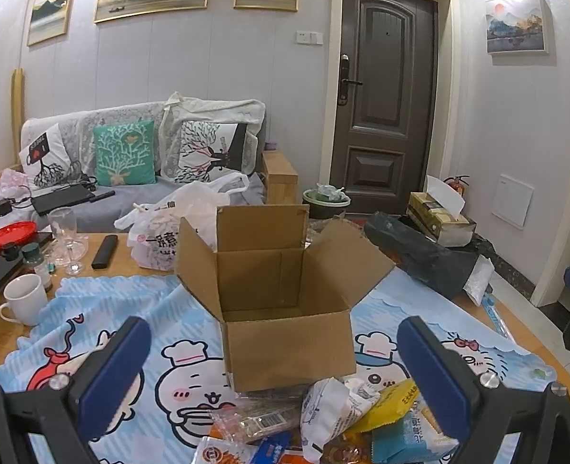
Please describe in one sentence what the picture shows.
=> Two dark gripper fingers frame a table with a blue cartoon-patterned cloth, an open cardboard box and assorted packages, while a sofa with cushions and a dark door are visible behind it.
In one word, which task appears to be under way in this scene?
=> Packing
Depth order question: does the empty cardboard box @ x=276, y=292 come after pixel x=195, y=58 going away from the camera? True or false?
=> False.
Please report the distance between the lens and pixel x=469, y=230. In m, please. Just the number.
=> 0.54
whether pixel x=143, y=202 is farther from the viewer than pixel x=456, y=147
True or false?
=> False.
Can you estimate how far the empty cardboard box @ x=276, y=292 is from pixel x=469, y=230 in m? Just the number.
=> 0.43
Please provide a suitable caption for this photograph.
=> An open cardboard box stands on a cluttered table in a living room, with packaged items in front of it.
